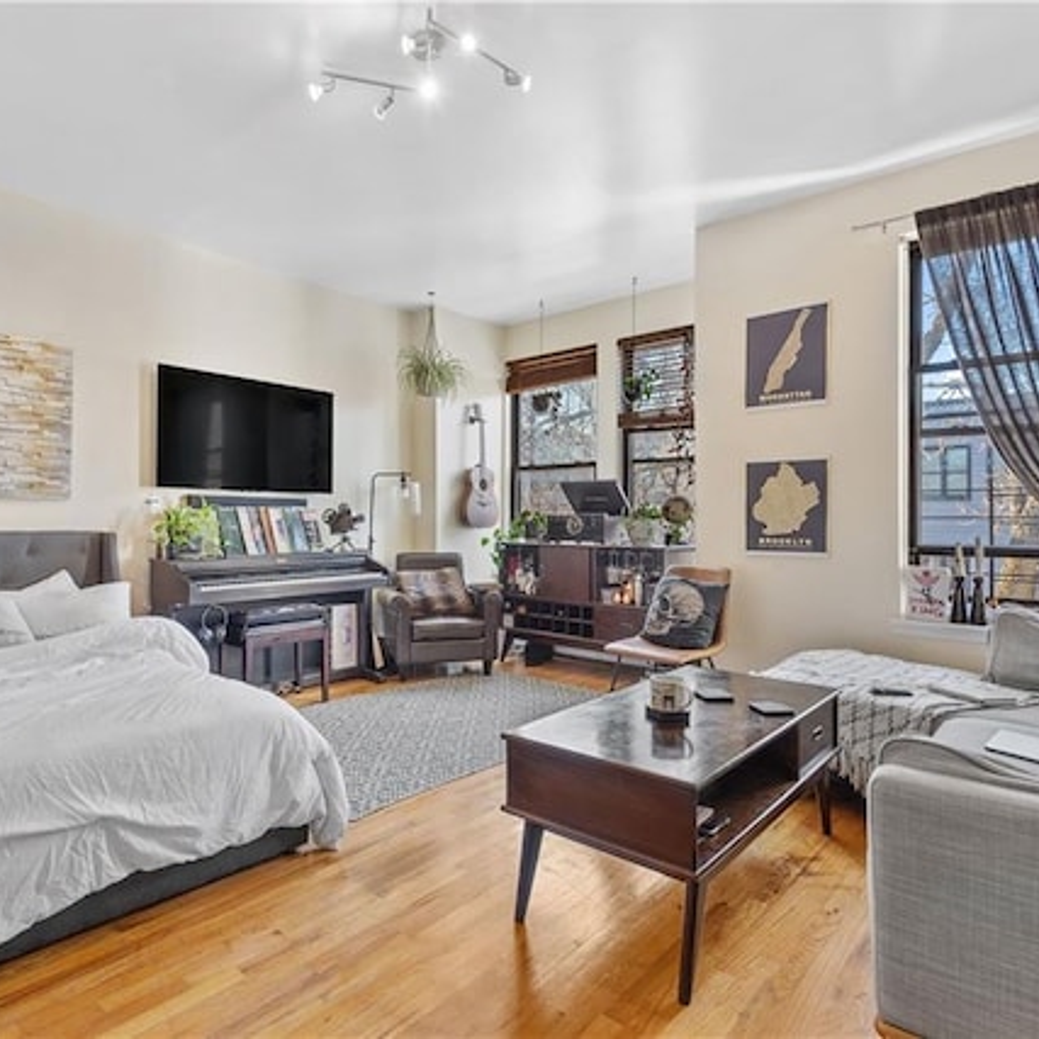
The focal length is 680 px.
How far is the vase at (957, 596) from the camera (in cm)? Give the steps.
Endpoints: (959, 575), (959, 623)
Physical size ≈ 24.0 cm
Size in the image = 623 - 575 = 48 px
Distance = focal length · physical size / size in the image = 680 · 24.0 / 48 = 340.0 cm
